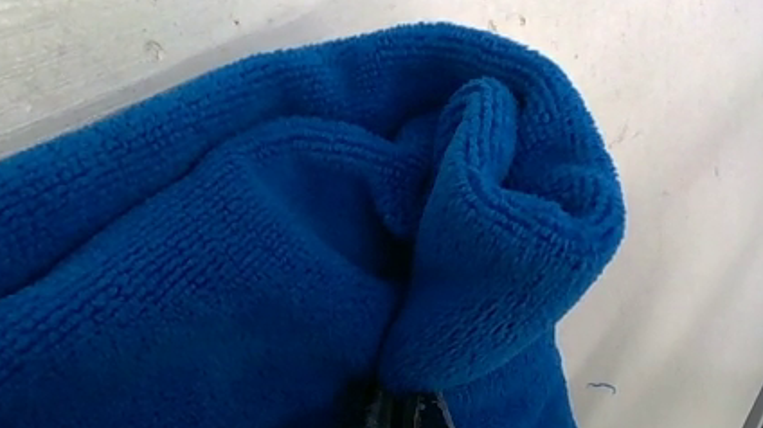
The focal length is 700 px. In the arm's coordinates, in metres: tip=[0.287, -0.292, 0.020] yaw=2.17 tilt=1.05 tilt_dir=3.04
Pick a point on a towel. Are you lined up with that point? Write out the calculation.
Towel: pixel (119, 324)
Going straight down, the gripper lands at: (406, 387)
Gap right in the image ≈ -0.062 m
Gap up in the image ≈ 0.023 m
Image right, in the arm's axes = (cos(yaw), sin(yaw)) = (cos(2.17), sin(2.17)) = (-0.564, 0.826)
Image up, in the arm's axes = (-sin(yaw), cos(yaw)) = (-0.826, -0.564)
Move = gap right * image right + gap up * image up = -0.062 * (-0.564, 0.826) + 0.023 * (-0.826, -0.564) = (0.016, -0.064) m
Target = tip + move = (0.287, -0.292) + (0.016, -0.064) = (0.303, -0.356) m
Length of the move = sqrt(0.016^2 + (-0.064)^2) = 0.066 m
Lined up (within 0.02 m)? 0.066 >= 0.02, so no
